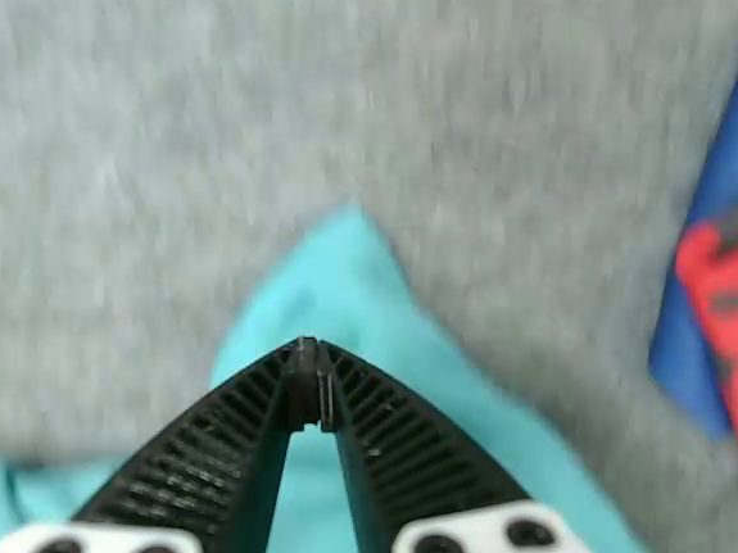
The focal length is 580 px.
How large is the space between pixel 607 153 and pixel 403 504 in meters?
0.156

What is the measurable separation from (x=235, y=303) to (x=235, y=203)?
3.4 cm

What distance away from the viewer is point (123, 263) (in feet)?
0.609

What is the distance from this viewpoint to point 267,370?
0.118 metres

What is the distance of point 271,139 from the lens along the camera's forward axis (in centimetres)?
18.2

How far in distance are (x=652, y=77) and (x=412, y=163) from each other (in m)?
0.084

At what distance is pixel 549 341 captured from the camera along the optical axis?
0.215 meters

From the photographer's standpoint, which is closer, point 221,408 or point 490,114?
point 221,408

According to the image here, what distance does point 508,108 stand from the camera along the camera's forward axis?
19.0cm

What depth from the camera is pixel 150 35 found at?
0.170 metres

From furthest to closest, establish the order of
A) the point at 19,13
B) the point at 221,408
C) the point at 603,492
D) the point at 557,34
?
the point at 603,492
the point at 557,34
the point at 19,13
the point at 221,408

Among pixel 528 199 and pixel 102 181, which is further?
pixel 528 199

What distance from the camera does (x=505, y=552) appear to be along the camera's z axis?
0.075 m

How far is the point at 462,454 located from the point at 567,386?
140mm

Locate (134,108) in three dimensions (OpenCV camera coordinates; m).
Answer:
(-0.071, -0.051, 0.174)

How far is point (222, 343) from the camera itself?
19.8 centimetres

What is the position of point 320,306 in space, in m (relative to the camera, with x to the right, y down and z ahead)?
(-0.016, 0.010, 0.191)

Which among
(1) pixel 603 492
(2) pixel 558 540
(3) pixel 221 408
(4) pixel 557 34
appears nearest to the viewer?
(2) pixel 558 540

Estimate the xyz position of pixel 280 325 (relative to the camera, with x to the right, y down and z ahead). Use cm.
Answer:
(-2.9, 1.6, 19.2)

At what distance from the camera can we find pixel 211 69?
0.174 meters

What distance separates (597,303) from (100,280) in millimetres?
170

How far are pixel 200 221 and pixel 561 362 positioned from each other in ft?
0.449
